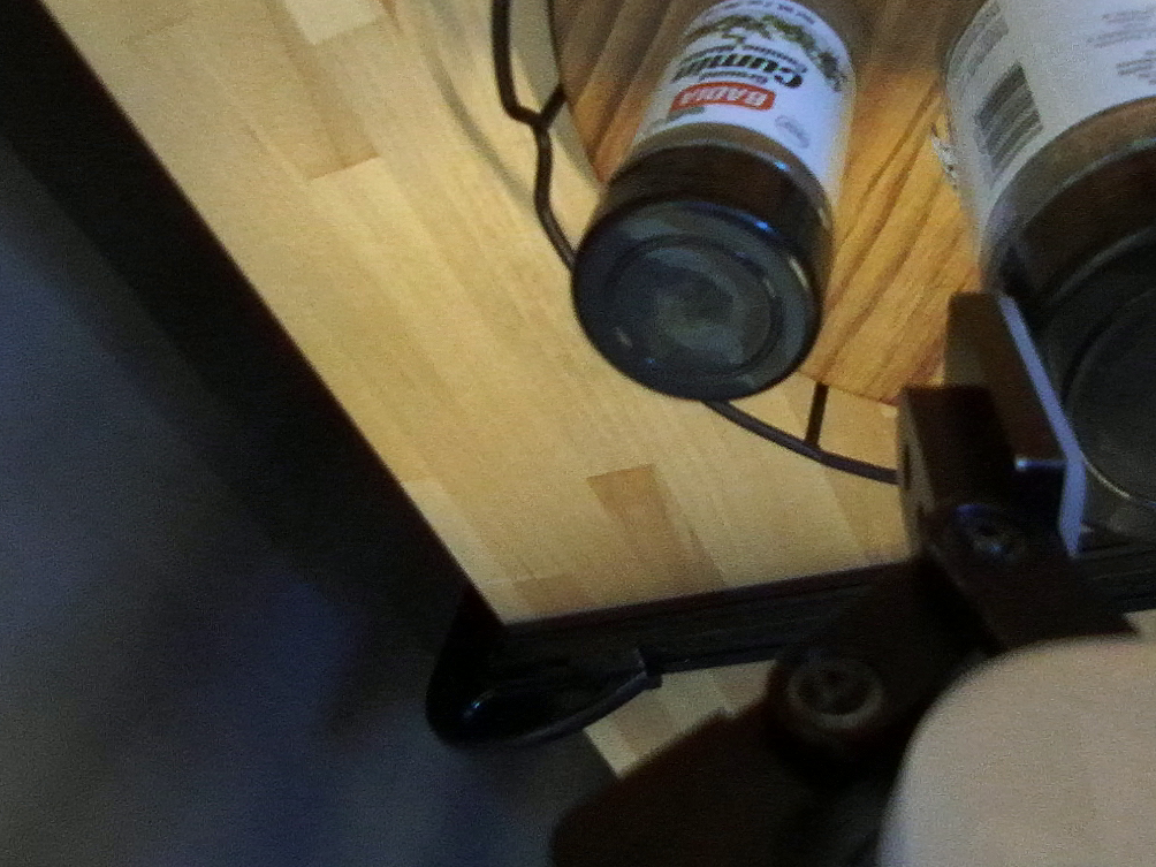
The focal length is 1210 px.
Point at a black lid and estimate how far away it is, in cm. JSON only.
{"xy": [700, 265], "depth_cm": 20.2}
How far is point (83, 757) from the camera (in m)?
0.470
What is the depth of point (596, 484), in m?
0.434
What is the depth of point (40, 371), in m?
0.492
